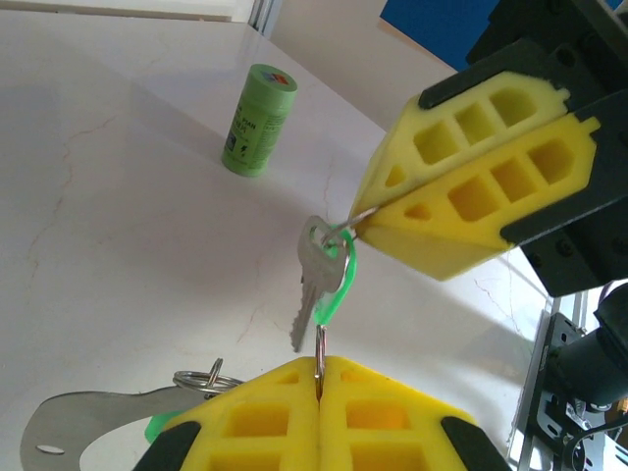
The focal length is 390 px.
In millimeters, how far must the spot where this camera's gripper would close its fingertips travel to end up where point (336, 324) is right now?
248

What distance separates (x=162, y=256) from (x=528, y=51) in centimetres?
28.2

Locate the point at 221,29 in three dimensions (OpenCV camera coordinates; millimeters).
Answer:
(-166, -364, 679)

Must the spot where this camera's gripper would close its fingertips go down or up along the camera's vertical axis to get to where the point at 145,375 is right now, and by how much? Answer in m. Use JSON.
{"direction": "down", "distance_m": 0.055}

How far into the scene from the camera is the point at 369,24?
0.702m

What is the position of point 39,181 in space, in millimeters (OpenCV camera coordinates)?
(-224, -44, 311)

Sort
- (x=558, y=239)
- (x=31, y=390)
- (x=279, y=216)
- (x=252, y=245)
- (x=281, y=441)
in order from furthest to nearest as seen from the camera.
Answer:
(x=279, y=216) > (x=252, y=245) > (x=31, y=390) > (x=558, y=239) > (x=281, y=441)

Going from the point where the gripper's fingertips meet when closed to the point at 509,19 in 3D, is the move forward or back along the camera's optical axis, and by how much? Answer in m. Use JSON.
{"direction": "forward", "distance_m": 0.036}

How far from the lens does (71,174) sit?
32.8 cm

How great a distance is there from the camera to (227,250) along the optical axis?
34.2 cm

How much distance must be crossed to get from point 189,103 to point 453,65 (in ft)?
1.453

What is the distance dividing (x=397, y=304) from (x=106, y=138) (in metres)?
0.330

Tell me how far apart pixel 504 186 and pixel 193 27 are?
2.215ft

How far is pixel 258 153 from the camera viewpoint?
0.405 m

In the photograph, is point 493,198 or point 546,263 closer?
point 493,198

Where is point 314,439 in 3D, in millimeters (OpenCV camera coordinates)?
(0, 33, 61)

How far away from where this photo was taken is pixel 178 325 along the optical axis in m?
0.277

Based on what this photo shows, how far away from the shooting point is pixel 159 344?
262 mm

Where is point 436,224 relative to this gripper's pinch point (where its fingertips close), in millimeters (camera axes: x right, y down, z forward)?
(30, -38, 7)

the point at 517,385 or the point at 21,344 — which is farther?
the point at 517,385

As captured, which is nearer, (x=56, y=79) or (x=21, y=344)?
(x=21, y=344)

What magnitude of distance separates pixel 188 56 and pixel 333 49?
1.031 ft

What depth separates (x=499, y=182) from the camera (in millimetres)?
106

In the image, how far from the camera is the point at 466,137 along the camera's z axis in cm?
11.1

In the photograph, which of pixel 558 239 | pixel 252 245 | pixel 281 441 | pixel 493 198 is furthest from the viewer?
pixel 252 245

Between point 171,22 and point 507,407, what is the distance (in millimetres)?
699

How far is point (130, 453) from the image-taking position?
0.702 ft
